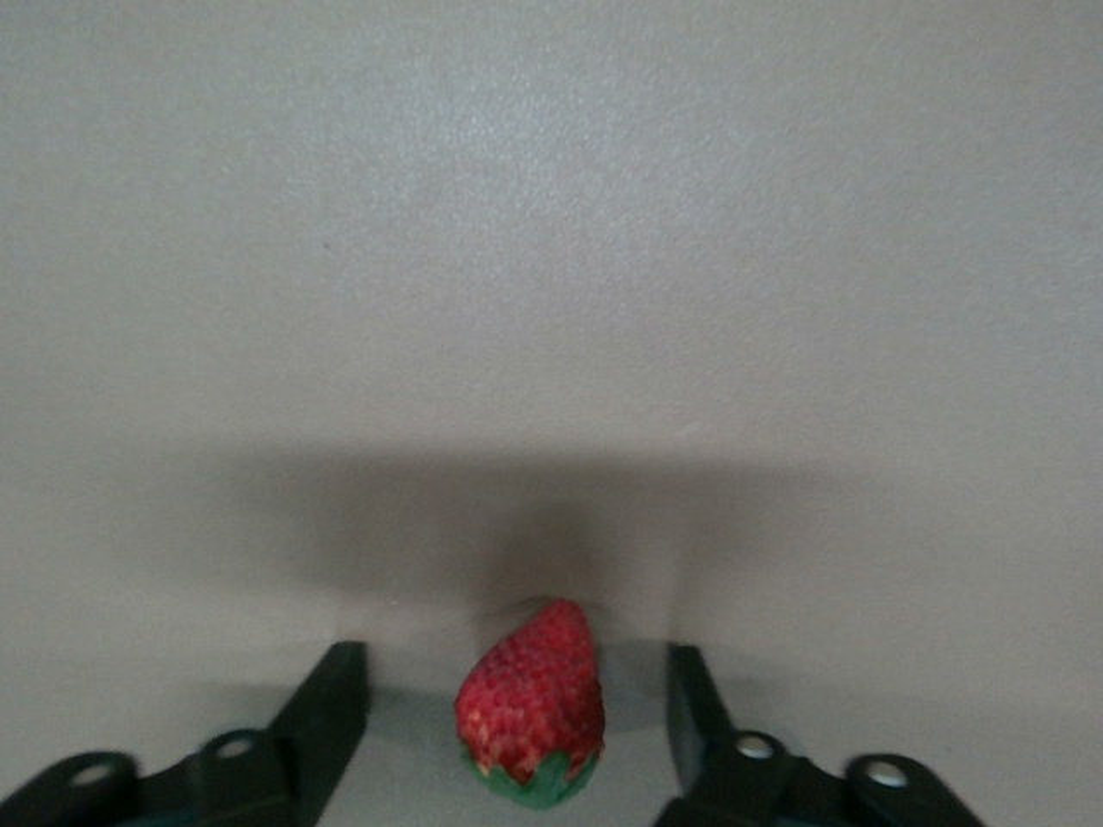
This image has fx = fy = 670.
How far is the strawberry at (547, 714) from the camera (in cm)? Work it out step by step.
Physical span: about 3.0 cm
Edges: (496, 647), (591, 771)
Span in pixels = sqrt((591 - 496)^2 + (771 - 647)^2) = 156 px
Depth = focal length * physical span / span in pixels = 670 * 3.0 / 156 = 12.9 cm
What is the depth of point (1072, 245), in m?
0.141
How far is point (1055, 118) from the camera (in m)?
0.138
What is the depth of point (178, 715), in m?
0.149
